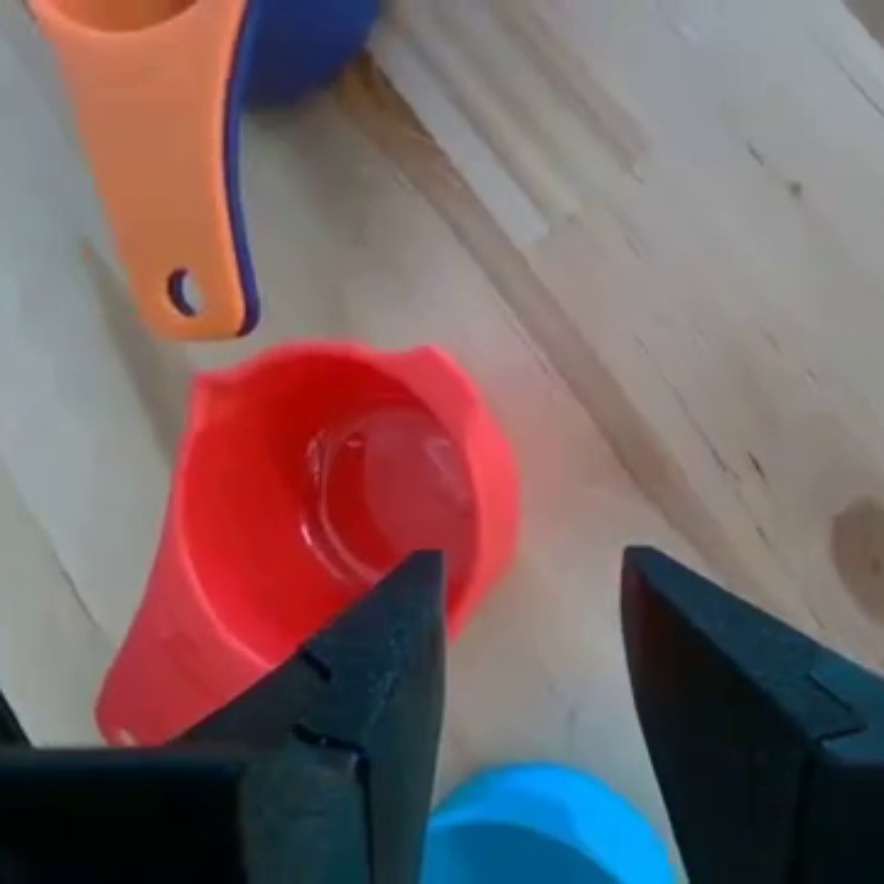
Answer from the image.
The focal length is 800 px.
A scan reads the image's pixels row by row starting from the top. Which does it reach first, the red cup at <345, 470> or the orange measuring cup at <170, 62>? the orange measuring cup
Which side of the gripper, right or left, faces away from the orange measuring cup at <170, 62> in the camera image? right
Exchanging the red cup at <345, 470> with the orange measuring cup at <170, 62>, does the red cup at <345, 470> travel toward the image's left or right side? left
